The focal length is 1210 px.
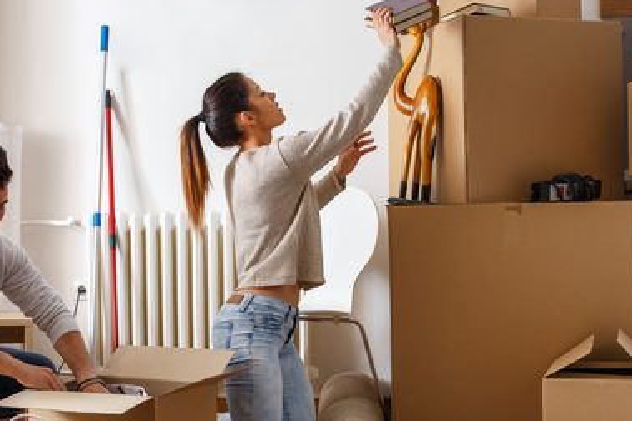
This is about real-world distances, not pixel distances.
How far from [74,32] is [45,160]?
1.66 ft

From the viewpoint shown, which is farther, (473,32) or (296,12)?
(296,12)

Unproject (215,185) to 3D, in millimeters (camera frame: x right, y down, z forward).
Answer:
(-380, -94, 4556)

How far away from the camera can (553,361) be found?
11.4ft

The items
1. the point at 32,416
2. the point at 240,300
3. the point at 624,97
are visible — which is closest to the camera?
the point at 32,416

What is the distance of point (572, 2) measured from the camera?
12.6ft

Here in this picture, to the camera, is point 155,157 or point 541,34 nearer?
point 541,34

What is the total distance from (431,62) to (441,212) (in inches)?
19.9

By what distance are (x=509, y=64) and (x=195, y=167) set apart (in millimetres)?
963

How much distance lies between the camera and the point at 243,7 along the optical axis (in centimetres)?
454

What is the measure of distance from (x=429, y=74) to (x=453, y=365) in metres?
0.90

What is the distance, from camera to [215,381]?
301 cm

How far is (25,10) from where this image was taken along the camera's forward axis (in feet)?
15.3

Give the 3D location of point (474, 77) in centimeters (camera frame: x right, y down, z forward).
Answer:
(46, -38, 354)

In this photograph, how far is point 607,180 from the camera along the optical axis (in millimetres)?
3648

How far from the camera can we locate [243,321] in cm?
326

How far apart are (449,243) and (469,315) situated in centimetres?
21

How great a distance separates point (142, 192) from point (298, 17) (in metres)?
0.88

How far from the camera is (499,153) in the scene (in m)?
3.56

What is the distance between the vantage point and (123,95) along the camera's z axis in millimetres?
4586

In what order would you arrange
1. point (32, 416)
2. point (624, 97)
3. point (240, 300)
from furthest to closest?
1. point (624, 97)
2. point (240, 300)
3. point (32, 416)

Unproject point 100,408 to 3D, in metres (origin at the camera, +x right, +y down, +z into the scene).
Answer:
(-0.46, 0.42, 2.54)

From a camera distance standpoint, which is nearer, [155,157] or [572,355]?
[572,355]
